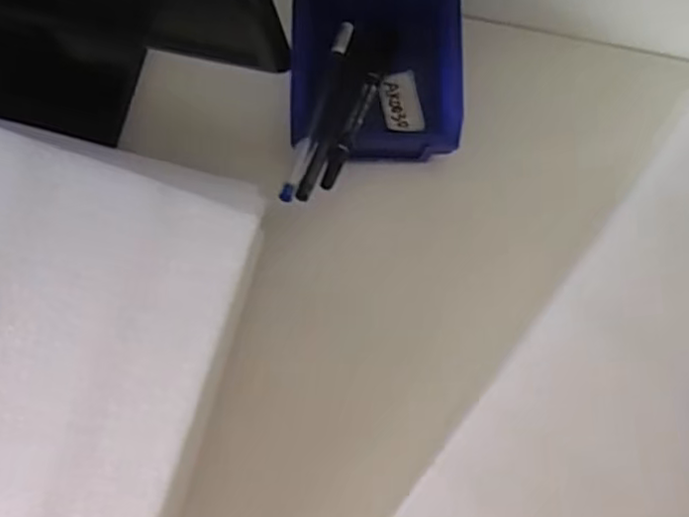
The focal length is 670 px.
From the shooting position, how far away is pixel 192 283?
33.3 centimetres

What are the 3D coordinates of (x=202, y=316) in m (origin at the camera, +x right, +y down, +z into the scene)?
(-0.070, 0.029, 0.331)

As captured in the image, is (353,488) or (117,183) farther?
(353,488)

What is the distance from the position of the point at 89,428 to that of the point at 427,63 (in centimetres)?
30.7

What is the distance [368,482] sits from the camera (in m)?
0.461

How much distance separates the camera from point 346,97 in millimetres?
422

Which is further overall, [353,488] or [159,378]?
[353,488]

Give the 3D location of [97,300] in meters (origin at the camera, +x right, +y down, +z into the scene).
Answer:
(-0.123, 0.021, 0.334)

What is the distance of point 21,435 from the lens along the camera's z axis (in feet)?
1.083

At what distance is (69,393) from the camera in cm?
33.1

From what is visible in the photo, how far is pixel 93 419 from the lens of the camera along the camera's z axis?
0.329m

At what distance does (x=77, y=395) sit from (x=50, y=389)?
0.045 feet

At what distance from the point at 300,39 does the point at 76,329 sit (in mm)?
213

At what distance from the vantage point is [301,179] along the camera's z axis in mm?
389

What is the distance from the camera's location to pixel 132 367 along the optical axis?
1.083 feet

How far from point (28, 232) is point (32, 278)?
23 mm

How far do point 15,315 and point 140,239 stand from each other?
72 millimetres

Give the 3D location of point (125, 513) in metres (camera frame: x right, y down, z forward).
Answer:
(-0.106, 0.123, 0.323)

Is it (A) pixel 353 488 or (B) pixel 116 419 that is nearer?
(B) pixel 116 419

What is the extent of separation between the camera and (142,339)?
331mm

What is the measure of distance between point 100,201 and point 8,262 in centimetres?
5.5
